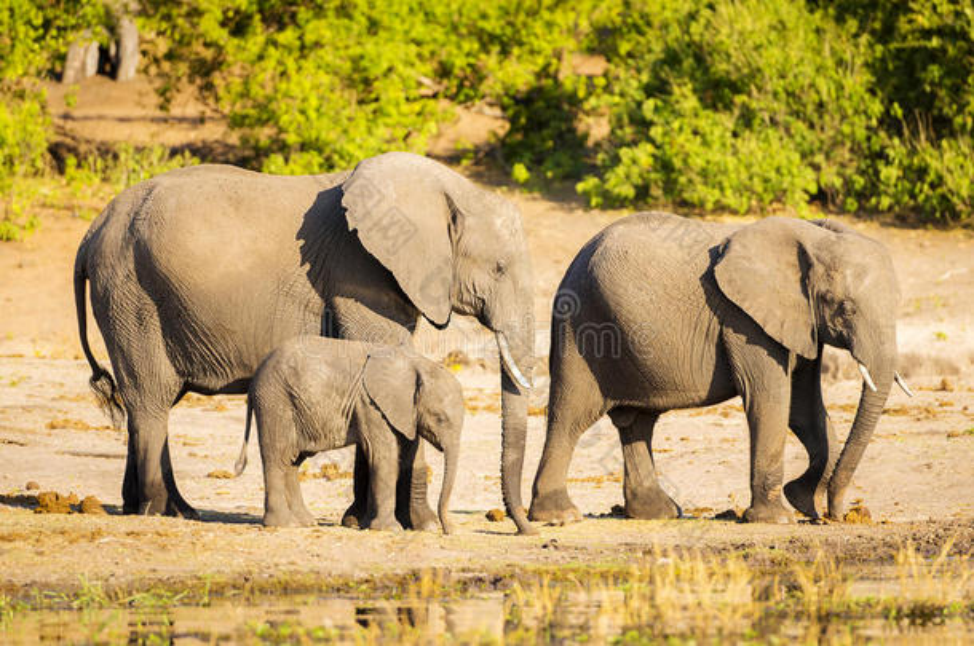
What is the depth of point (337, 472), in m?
13.070
